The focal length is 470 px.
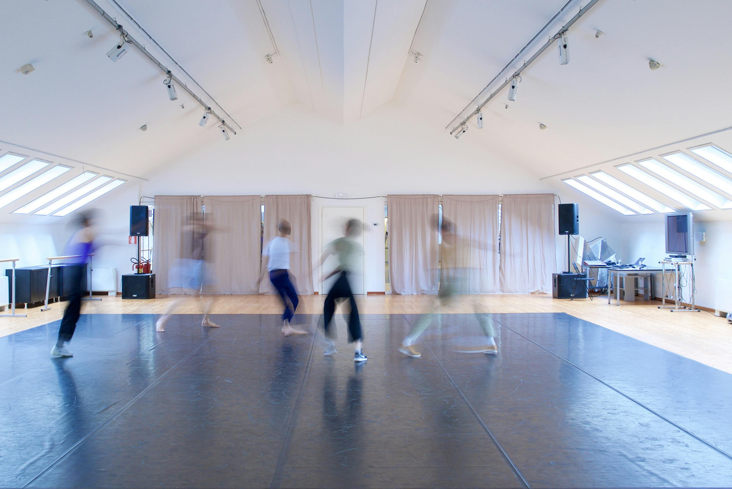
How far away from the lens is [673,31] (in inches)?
176

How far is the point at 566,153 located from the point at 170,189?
28.0 feet

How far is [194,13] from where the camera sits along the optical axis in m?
5.29

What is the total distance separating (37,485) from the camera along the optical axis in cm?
246

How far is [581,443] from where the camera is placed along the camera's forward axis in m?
3.10

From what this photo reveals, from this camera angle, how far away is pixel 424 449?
2.97 meters

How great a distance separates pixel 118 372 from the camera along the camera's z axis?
14.6 ft

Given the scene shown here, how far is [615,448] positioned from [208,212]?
31.3 feet

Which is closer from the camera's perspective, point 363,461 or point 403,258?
point 363,461

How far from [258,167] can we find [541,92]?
21.1ft

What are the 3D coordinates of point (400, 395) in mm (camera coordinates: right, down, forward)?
(272, 1234, 3929)

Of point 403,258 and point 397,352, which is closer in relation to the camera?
point 397,352

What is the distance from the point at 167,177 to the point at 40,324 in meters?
4.81

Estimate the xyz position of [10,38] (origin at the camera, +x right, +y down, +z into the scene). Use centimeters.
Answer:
(-327, -190, 408)

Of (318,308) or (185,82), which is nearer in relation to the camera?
(185,82)

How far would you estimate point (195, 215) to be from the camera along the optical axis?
10584 millimetres

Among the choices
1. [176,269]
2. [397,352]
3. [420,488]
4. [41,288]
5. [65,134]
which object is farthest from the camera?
[176,269]

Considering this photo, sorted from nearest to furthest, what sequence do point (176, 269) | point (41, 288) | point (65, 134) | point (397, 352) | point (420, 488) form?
point (420, 488) < point (397, 352) < point (65, 134) < point (41, 288) < point (176, 269)

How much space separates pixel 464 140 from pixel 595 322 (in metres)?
5.31

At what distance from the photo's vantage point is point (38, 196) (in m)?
8.22

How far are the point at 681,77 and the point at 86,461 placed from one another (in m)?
6.25

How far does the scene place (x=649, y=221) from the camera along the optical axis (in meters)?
10.2

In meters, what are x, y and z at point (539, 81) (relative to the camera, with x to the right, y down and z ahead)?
(2.43, -2.31, 6.69)
